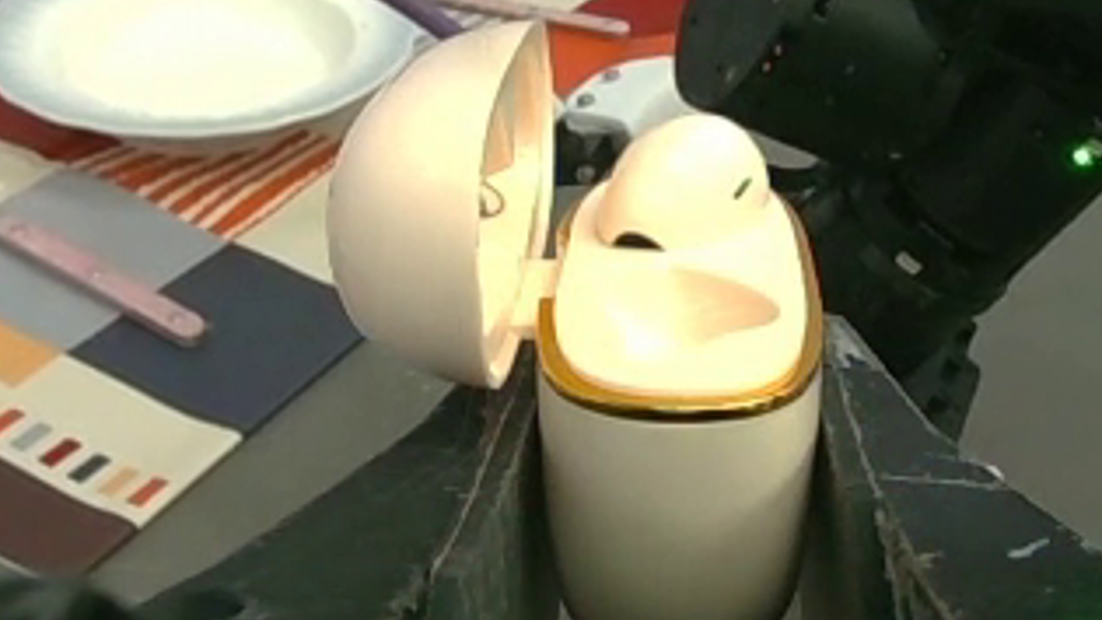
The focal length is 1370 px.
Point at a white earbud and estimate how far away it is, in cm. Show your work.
Position in the image: (690, 187)
Opposite edges: (600, 209), (760, 160)
Apparent size = √((760 − 600)² + (209 − 160)²) = 167 px
Physical size ≈ 1.4 cm
Distance from the camera = focal length × physical size / apparent size = 1370 × 1.4 / 167 = 11.5 cm
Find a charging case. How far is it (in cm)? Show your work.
Position in the image: (680, 355)
Opposite edges: (418, 56), (796, 569)
Apparent size = √((796 − 418)² + (569 − 56)²) = 637 px
Physical size ≈ 5.0 cm
Distance from the camera = focal length × physical size / apparent size = 1370 × 5.0 / 637 = 10.8 cm
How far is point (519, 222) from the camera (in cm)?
11.4
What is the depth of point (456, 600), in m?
0.080
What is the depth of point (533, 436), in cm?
11.3
